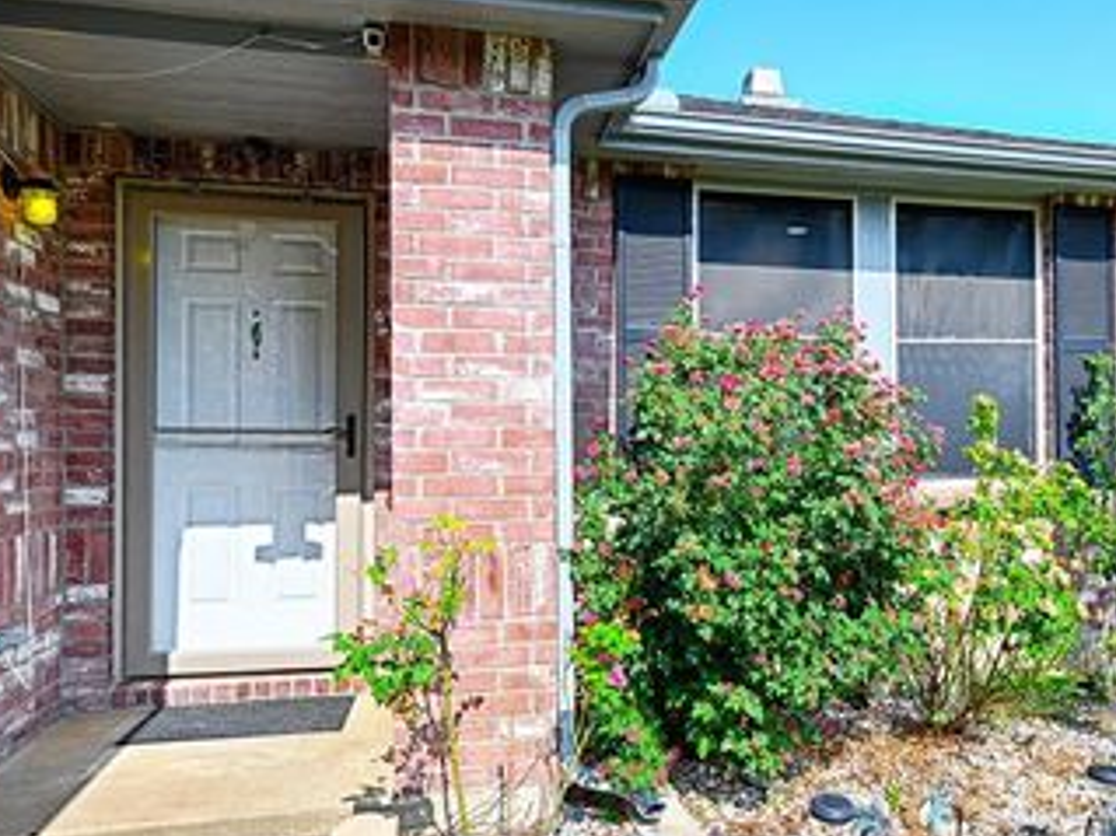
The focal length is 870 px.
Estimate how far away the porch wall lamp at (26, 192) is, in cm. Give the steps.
Endpoints: (2, 165), (55, 225)
Physical span ≈ 29.0 cm
Span in pixels = √((55 - 2)² + (225 - 165)²) = 80 px
Depth = focal length × physical span / span in pixels = 870 × 29.0 / 80 = 315.4 cm
